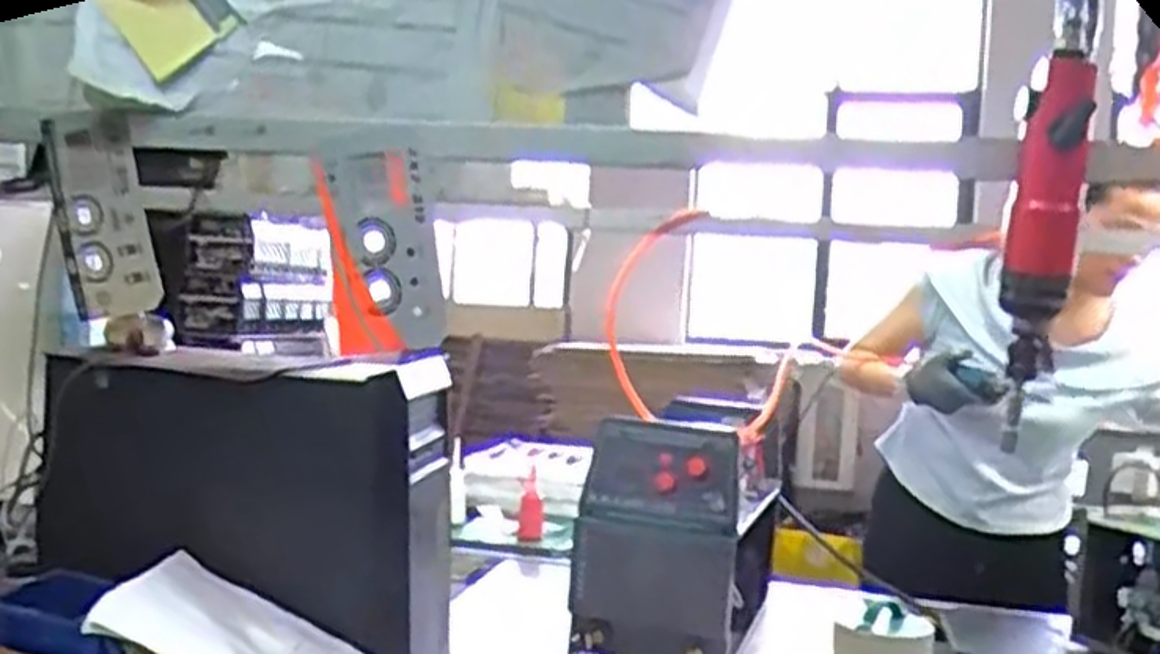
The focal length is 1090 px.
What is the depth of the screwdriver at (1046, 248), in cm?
63.5
